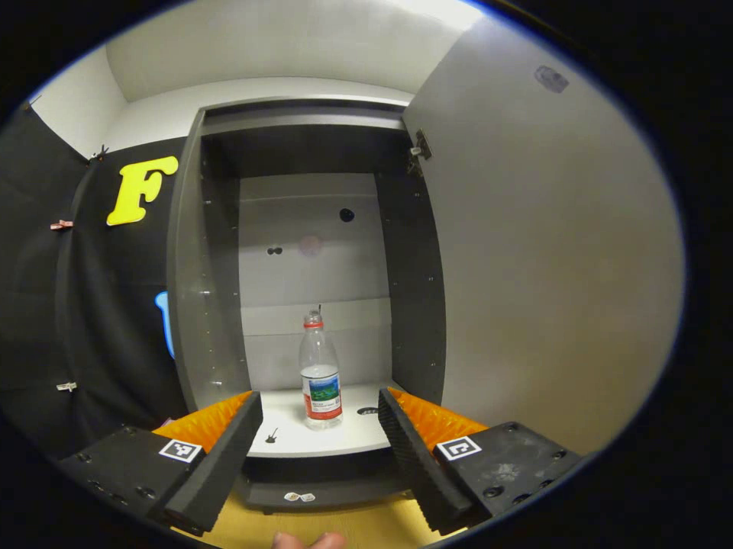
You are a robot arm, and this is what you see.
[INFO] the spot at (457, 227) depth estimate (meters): 0.288
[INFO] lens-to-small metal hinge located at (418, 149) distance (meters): 0.337
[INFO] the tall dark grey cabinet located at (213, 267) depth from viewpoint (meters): 0.343
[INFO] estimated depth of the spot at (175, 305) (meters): 0.213
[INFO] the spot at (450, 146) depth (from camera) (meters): 0.263
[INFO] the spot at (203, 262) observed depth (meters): 0.303
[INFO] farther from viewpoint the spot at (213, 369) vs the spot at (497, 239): spot at (213, 369)
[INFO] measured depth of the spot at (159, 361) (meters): 0.513
